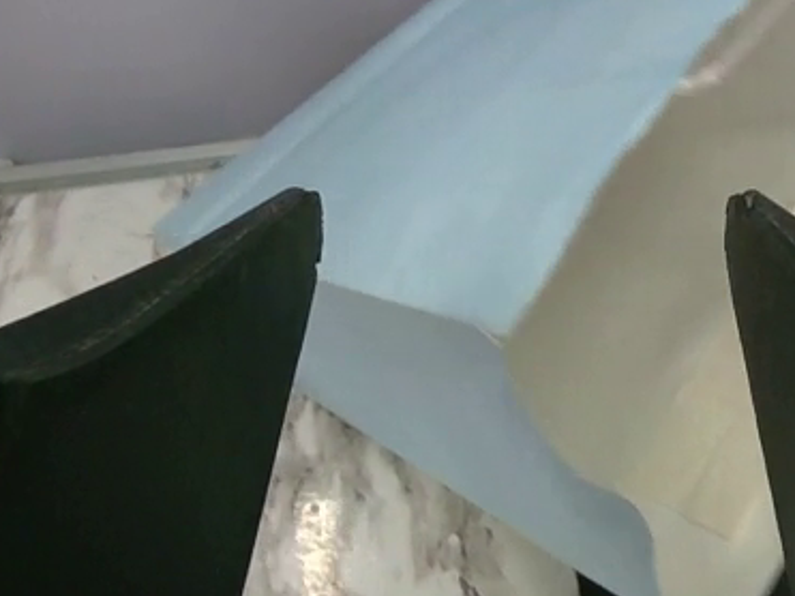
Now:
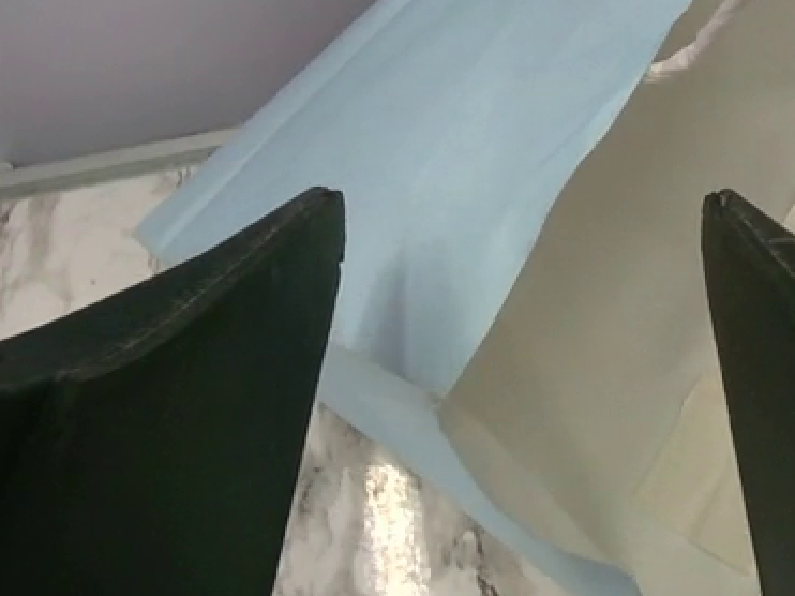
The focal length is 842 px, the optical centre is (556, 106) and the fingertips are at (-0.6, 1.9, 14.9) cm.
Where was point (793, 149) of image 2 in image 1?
[783, 179]
